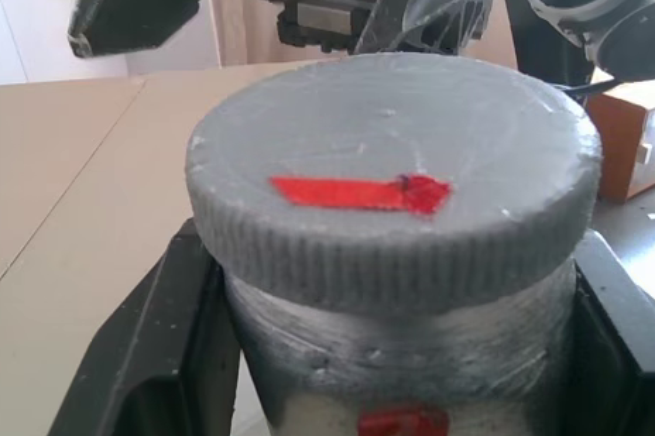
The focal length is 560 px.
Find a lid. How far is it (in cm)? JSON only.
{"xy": [391, 184], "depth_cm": 5.9}
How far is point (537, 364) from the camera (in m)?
0.065
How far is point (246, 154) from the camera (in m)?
0.065
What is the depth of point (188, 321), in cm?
6.5
